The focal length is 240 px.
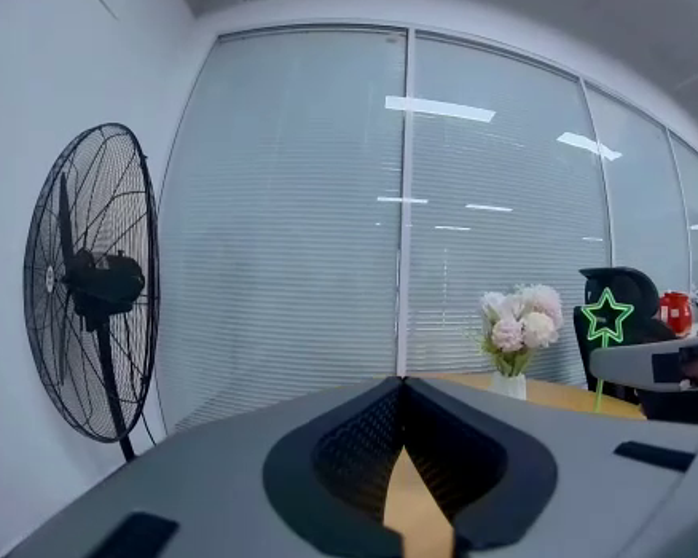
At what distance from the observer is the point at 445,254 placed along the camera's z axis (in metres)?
0.87

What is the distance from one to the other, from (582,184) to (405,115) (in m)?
0.97

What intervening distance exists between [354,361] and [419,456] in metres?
0.84

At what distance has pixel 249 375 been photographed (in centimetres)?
95.4

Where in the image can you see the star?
[603,318]

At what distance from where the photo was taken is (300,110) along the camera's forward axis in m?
0.94

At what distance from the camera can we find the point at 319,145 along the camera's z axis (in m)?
0.93

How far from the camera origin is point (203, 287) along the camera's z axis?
38.45 inches

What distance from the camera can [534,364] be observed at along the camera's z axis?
0.83 meters

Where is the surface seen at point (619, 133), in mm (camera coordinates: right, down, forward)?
(1652, -926, 747)

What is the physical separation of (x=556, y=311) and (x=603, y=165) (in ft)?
4.54

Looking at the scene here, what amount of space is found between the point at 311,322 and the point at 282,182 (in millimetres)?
562

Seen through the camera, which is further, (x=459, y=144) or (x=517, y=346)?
(x=459, y=144)

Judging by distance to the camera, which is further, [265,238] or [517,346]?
[265,238]

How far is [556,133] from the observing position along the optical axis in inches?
31.75

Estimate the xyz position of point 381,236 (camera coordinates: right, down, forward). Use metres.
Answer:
(0.121, -0.161, 0.901)

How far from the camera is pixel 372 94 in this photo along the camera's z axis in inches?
35.79

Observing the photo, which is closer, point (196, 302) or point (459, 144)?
point (459, 144)
